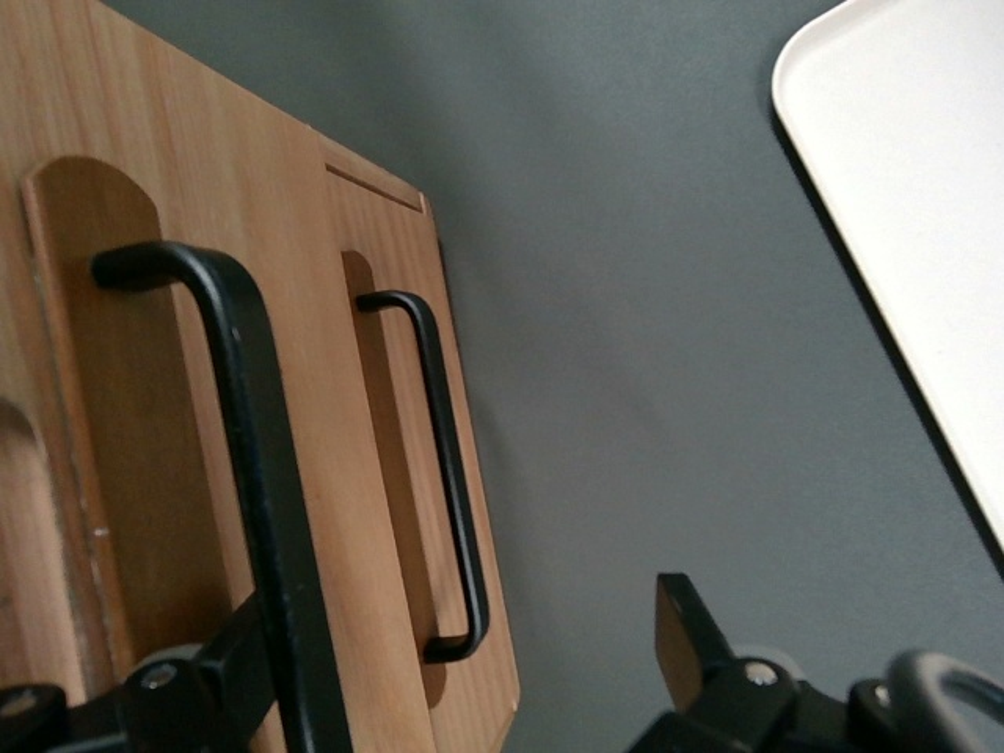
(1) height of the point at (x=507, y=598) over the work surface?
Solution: Approx. 0 mm.
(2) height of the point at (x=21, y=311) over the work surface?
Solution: Approx. 275 mm.
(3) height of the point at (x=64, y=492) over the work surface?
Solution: Approx. 276 mm.
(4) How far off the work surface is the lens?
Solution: Approx. 370 mm.
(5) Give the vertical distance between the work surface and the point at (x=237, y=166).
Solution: Approx. 196 mm.
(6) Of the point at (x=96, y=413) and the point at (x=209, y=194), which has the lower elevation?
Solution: The point at (x=209, y=194).
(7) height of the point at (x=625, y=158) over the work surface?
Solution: Approx. 0 mm.
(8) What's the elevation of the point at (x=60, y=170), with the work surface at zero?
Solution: Approx. 261 mm.
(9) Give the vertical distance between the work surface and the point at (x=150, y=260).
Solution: Approx. 262 mm.
